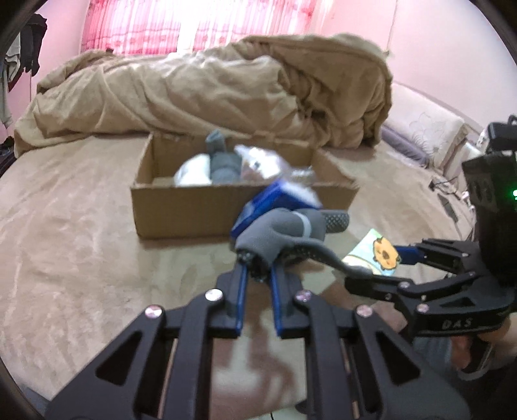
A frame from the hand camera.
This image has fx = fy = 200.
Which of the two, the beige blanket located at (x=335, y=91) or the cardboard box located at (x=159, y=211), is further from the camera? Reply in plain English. Of the pair the beige blanket located at (x=335, y=91) and the cardboard box located at (x=159, y=211), the one farther out is the beige blanket.
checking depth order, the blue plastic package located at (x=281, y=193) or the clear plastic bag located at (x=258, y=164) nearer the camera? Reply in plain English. Of the blue plastic package located at (x=281, y=193) and the clear plastic bag located at (x=258, y=164), nearest the camera position is the blue plastic package.
